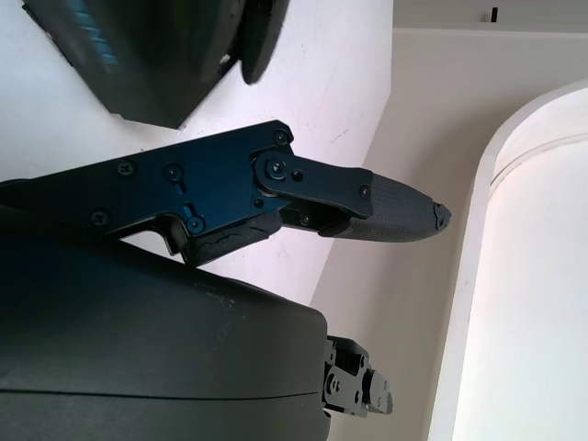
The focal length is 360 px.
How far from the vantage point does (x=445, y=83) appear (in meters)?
1.074

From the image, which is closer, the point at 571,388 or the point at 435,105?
the point at 571,388

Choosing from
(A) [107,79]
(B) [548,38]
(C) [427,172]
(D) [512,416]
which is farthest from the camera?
(B) [548,38]

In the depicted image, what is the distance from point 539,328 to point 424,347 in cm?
23.6

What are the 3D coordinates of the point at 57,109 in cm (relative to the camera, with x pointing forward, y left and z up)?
(18.8, 12.8, 5.8)

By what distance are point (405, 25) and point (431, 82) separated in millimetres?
355

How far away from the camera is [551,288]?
0.742 metres

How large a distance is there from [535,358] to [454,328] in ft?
0.667

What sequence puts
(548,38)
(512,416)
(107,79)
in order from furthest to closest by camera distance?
1. (548,38)
2. (512,416)
3. (107,79)

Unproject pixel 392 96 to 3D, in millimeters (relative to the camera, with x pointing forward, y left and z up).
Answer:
(1062, -269, 369)

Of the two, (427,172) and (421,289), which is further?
(427,172)

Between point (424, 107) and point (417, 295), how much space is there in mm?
564

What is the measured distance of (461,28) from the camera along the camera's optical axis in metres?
1.241

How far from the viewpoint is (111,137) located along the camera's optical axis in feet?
0.727

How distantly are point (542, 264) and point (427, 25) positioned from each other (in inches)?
36.82

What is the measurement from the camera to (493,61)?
1.117m

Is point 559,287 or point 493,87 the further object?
point 493,87

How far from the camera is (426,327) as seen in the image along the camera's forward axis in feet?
2.294

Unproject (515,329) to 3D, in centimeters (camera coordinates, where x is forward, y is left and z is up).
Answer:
(70.5, -42.1, -21.3)

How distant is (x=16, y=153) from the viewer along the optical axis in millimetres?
174

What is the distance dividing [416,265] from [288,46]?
1.753 ft

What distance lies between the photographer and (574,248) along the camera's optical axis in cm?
78.5

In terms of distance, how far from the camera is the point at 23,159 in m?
0.178
